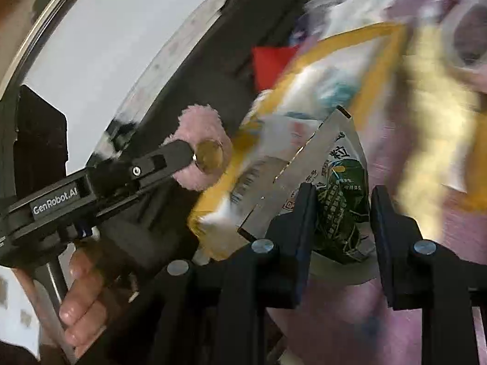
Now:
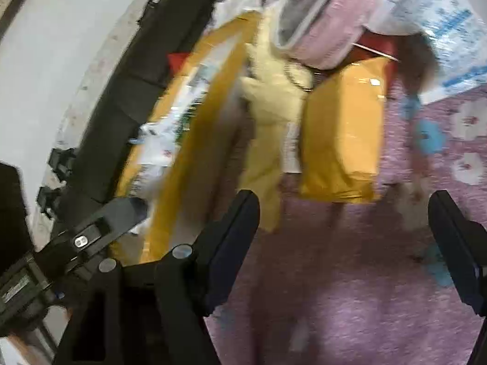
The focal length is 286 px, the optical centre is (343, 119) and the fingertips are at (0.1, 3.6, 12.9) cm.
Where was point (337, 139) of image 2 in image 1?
out of view
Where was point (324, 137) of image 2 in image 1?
out of view
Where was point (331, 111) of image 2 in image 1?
out of view
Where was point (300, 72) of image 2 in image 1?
[469, 94]
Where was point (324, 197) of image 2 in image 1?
out of view
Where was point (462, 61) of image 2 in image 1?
out of view
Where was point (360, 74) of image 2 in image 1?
out of view
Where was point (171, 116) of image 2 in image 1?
[283, 111]
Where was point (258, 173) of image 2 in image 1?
[430, 183]
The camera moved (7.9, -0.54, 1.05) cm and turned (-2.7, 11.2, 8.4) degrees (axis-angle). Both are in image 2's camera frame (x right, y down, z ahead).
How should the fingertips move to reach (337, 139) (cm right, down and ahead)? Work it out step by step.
Match in image 1: out of view, so can't triangulate
Estimated depth ~ 14.1 cm
Right of the camera = (x - centre x) * depth / focal length = (337 - 343) * 14.1 / 286 = -0.3 cm
Down from the camera = (y - centre y) * depth / focal length = (139 - 119) * 14.1 / 286 = 1.0 cm
Offset = (right, down, depth) - fingertips = (-0.3, 1.0, 14.1) - (0.1, 3.6, 12.9) = (-0.4, -2.6, 1.2) cm
Is that point where the fingertips would close? no
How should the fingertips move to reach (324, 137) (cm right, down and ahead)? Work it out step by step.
Match in image 1: out of view, so can't triangulate
Estimated depth ~ 15.2 cm
Right of the camera = (x - centre x) * depth / focal length = (324 - 343) * 15.2 / 286 = -1.0 cm
Down from the camera = (y - centre y) * depth / focal length = (137 - 119) * 15.2 / 286 = 1.0 cm
Offset = (right, down, depth) - fingertips = (-1.0, 1.0, 15.2) - (0.1, 3.6, 12.9) = (-1.1, -2.6, 2.3) cm
Is that point where the fingertips would close? no
